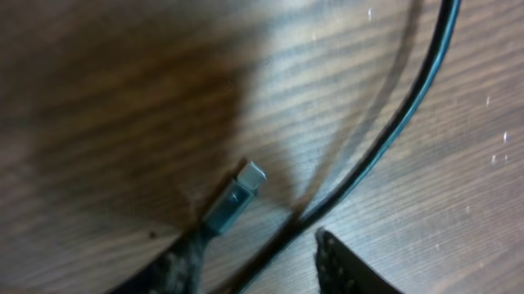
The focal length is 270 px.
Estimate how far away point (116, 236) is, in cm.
9.7
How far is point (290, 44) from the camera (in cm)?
8.1
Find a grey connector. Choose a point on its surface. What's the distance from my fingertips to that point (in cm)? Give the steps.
Where the fingertips would meet: pixel (260, 241), depth ≈ 9.5 cm
Grey connector: pixel (239, 192), depth ≈ 9.6 cm
Ahead = object depth - fingertip depth = 9.6 - 9.5 = 0.1 cm
Right of the fingertips ≈ -0.7 cm
Down from the fingertips ≈ -1.7 cm
Distance = √(ahead² + right² + down²) = √(0.1² + (-0.7)² + (-1.7)²) = 1.8 cm
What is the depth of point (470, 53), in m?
0.09
